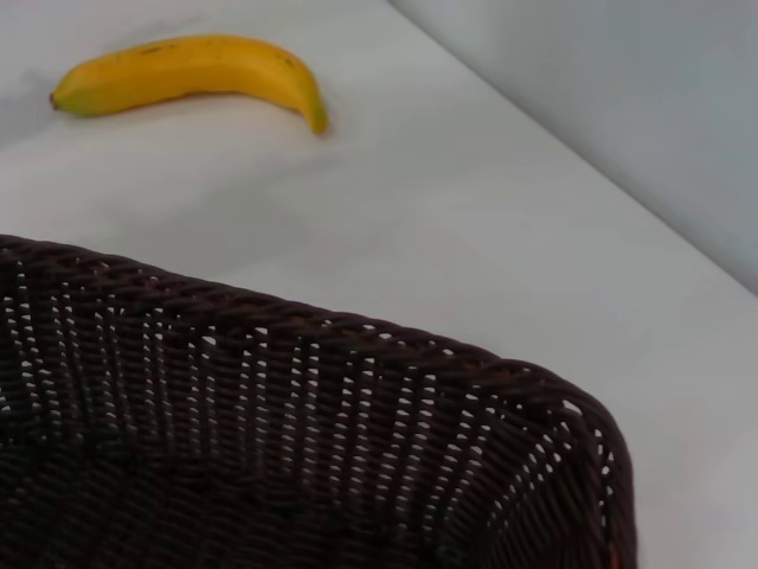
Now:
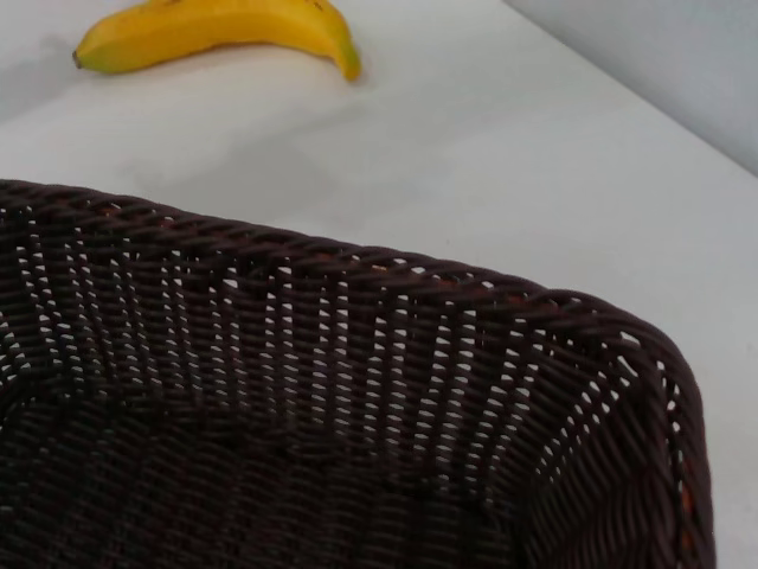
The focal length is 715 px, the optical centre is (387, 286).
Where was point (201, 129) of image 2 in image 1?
[174, 176]
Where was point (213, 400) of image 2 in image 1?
[186, 447]
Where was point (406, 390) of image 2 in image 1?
[369, 444]
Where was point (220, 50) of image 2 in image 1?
[193, 97]
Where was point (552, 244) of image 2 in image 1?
[504, 300]
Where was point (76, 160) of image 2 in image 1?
[49, 202]
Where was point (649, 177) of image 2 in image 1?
[593, 238]
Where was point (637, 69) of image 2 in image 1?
[585, 136]
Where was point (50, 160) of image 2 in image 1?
[23, 201]
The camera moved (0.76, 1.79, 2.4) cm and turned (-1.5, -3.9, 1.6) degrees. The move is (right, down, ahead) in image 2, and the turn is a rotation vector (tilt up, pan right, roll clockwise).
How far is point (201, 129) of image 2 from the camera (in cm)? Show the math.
In image 1: (174, 176)
Lens distortion: small
Without the rotation = (174, 176) rotated by (1.5, 3.9, -1.6) degrees = (222, 164)
Disparity in y = 164 - 129 = 35 px
Pixels from centre = 164 - 286 = -122 px
Depth = (focal length * move down - pixels from centre * move ahead) / disparity = (715 * 1.79 - (-122) * 2.4) / 35 = (1279.85 - (-292.8)) / 35 = 1572.65 / 35 = 44.9 cm
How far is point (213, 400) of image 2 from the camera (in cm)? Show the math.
In image 1: (186, 447)
Lens distortion: small
Without the rotation = (186, 447) rotated by (1.5, 3.9, -1.6) degrees = (243, 430)
Disparity in x = 243 - 213 = 30 px
Pixels from centre = 243 - 387 = -144 px
Depth = (focal length * move right - pixels from centre * move ahead) / disparity = (715 * 0.76 - (-144) * 2.4) / 30 = (543.4 - (-345.6)) / 30 = 889 / 30 = 29.6 cm
